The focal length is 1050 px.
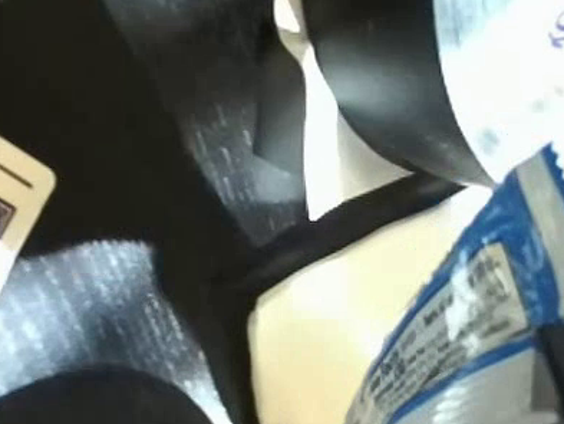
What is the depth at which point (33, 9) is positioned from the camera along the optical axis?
0.23m

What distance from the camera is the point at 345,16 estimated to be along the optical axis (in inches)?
11.10

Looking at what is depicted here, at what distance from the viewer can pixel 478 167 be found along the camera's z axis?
11.60 inches

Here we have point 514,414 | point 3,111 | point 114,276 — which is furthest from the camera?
point 114,276

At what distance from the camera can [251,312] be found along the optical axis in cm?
29.8

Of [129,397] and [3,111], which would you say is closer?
[3,111]

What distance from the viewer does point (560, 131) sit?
0.31 metres

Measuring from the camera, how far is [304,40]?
294mm

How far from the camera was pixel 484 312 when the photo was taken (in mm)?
172

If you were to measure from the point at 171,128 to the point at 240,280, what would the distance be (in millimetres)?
50

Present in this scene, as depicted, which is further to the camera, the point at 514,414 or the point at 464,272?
the point at 464,272

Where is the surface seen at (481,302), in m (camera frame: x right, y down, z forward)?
(0.034, 0.015, 0.174)

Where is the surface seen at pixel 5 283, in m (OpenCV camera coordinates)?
(-0.061, 0.016, 0.243)

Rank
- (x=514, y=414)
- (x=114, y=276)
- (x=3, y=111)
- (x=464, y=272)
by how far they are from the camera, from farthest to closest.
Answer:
(x=114, y=276), (x=3, y=111), (x=464, y=272), (x=514, y=414)

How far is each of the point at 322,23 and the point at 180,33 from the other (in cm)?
4.4

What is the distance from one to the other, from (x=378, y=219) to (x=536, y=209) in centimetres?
15.8

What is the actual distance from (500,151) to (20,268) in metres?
0.13

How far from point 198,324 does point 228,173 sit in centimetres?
4.1

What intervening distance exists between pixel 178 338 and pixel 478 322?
0.12 metres

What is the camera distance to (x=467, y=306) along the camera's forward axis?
6.91 inches

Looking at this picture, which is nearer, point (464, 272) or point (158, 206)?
point (464, 272)

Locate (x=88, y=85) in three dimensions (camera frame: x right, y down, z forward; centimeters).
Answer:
(-4.3, -2.9, 24.9)

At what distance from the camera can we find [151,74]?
0.26 meters
